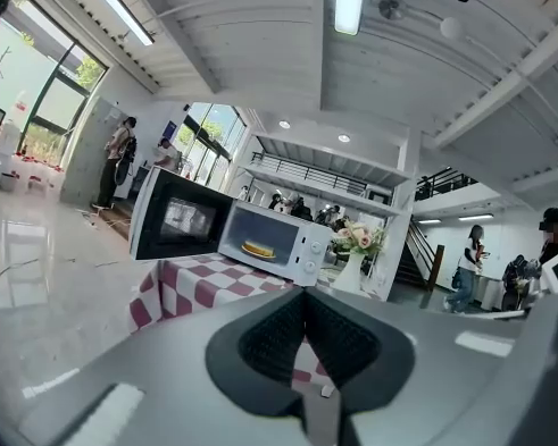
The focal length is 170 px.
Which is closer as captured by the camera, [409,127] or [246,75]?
[409,127]

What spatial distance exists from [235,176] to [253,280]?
1517 millimetres

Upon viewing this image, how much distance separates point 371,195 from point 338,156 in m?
0.582

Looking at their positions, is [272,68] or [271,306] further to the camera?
[272,68]

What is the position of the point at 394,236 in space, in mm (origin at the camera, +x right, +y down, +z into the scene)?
(1338, 187, 1736)

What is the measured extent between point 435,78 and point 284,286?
2388 mm

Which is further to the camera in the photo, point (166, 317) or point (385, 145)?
point (385, 145)

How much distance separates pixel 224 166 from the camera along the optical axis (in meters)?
5.337

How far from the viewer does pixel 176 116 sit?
368.4cm

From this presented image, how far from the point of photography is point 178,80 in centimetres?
257.9

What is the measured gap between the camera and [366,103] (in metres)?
1.856

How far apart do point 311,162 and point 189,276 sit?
2068 mm

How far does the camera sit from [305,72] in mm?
1730

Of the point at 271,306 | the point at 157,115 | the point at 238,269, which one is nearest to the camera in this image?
the point at 271,306

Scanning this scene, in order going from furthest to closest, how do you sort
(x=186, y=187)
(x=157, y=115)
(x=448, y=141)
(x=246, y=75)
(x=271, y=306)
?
(x=157, y=115)
(x=246, y=75)
(x=448, y=141)
(x=186, y=187)
(x=271, y=306)

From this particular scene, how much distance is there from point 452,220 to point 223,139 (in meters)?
7.541

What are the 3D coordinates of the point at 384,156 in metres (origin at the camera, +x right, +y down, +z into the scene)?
(2.743, -1.744, 3.760)

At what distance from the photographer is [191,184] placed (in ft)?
1.575

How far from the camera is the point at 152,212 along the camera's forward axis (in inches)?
15.62

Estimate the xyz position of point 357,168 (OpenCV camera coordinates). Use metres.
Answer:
(0.910, -0.637, 1.811)

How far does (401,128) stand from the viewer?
1.909m

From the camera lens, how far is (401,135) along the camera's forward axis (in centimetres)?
191.4

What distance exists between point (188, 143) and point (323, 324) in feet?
17.989
